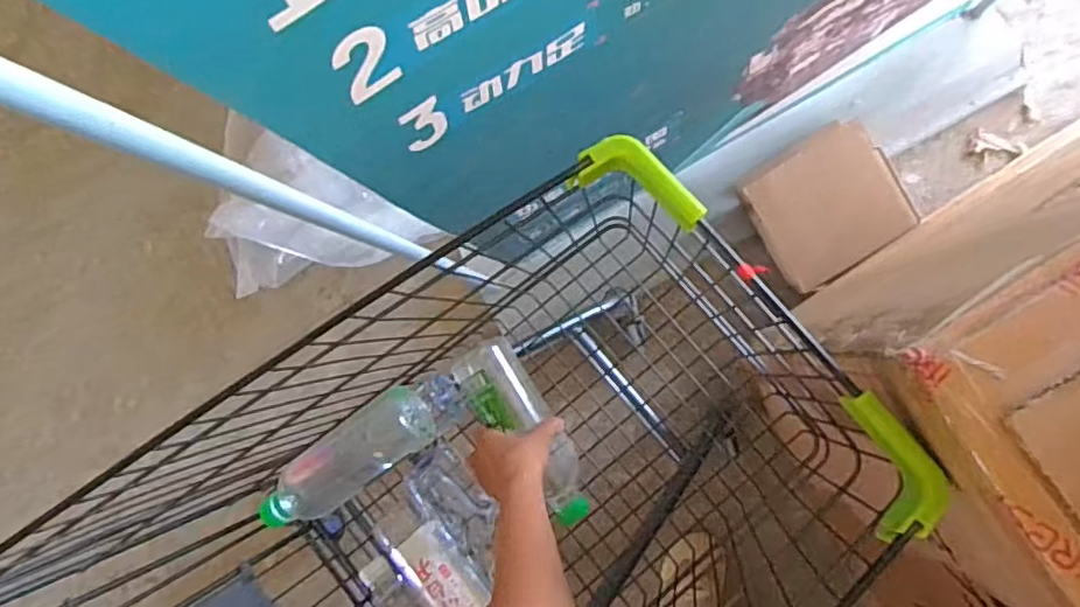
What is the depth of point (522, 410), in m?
0.660
